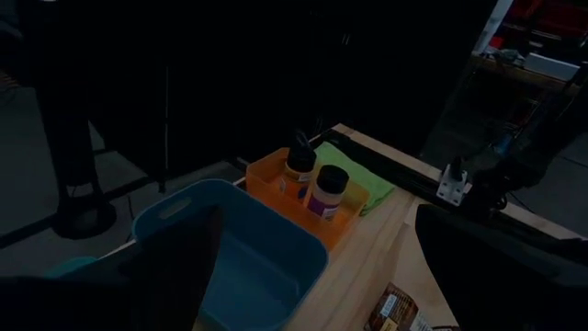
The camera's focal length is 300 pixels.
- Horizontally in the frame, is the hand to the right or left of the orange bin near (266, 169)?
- right
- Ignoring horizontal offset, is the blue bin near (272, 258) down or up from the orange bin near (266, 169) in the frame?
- down
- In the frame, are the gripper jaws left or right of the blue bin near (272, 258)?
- right
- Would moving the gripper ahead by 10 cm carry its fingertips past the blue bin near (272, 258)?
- no
